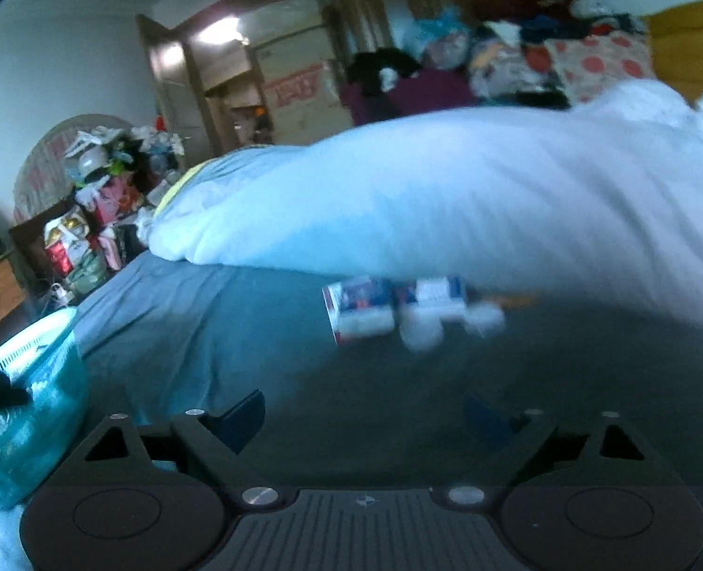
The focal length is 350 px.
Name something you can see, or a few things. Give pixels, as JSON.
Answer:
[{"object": "basket", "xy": [29, 409]}]

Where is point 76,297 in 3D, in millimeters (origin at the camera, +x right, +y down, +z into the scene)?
(-1306, 32, 1293)

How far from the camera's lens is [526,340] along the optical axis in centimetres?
26.5

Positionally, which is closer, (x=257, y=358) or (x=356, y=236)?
(x=257, y=358)

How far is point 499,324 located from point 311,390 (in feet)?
0.57

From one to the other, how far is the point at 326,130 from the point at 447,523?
171.1 cm

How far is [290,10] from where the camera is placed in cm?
135.4

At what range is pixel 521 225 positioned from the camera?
32.2 cm

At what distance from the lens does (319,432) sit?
9.44 inches

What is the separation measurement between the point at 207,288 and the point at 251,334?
0.741 feet

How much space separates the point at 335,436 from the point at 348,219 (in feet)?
0.96

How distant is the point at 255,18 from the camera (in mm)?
1394

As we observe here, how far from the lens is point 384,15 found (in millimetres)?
1562

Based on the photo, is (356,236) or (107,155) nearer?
(356,236)

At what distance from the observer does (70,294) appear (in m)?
1.23

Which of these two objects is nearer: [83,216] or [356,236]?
[356,236]

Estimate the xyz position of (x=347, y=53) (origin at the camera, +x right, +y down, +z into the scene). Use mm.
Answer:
(-39, -1281, 1633)

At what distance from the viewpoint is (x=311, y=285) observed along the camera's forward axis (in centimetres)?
46.7
